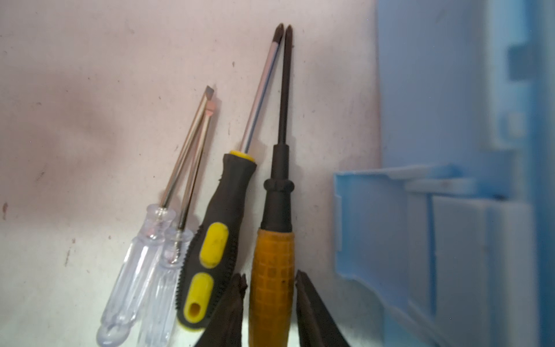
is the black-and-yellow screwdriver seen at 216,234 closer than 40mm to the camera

no

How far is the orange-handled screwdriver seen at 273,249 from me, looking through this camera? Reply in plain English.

It's 91mm away.

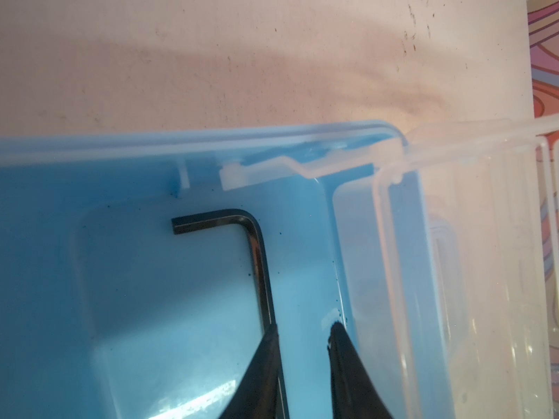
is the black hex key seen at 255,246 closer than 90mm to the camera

no

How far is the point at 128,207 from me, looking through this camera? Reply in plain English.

It's 120mm away.

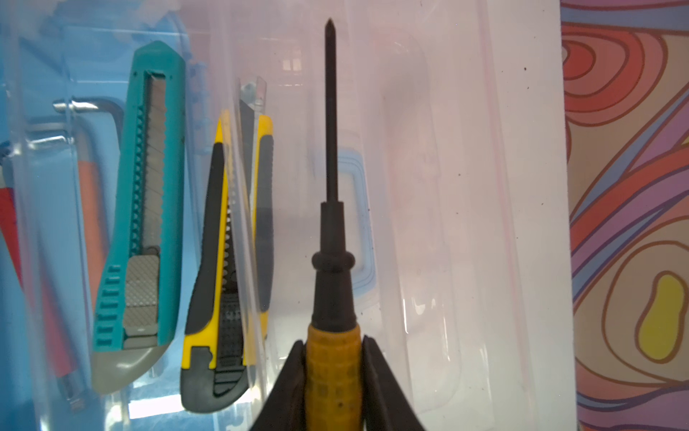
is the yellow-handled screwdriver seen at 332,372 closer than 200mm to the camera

yes

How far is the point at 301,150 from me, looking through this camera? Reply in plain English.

It's 224mm away.

